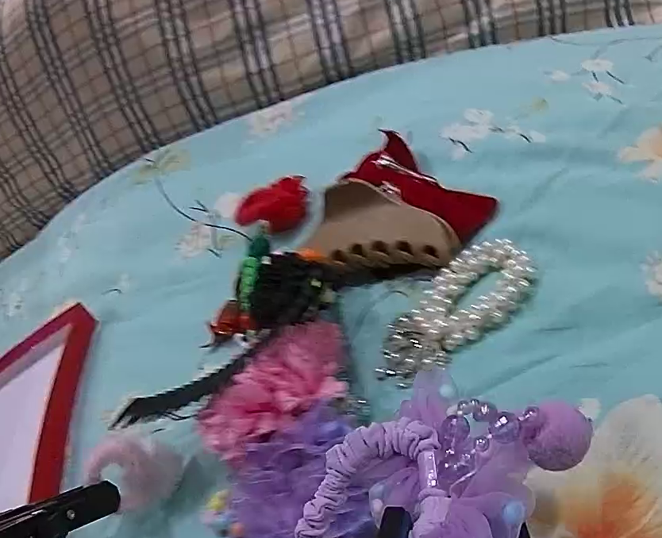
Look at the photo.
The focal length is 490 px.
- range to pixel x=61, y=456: 32.6 centimeters
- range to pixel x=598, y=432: 15.1 centimeters
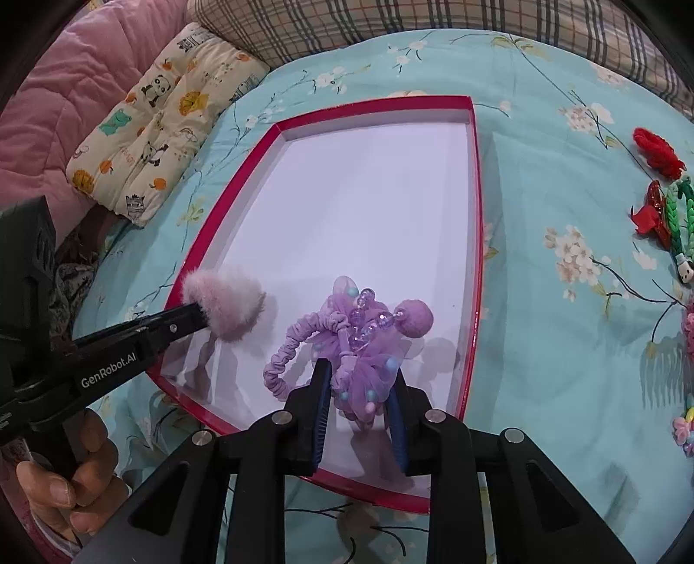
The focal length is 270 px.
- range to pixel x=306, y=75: 30.8 centimeters
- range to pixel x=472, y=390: 11.7 centimeters
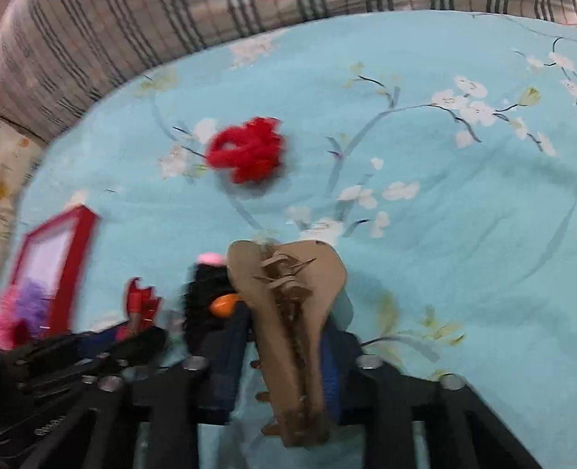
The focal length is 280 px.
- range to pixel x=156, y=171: 26.5 centimeters
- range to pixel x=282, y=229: 18.0 centimeters
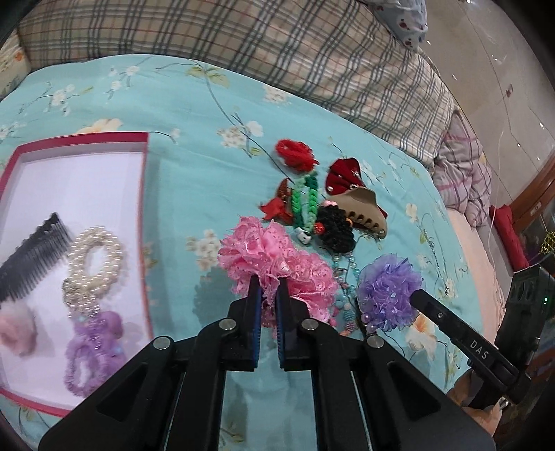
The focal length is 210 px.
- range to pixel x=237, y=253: 12.9 centimeters
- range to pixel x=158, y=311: 16.0 centimeters
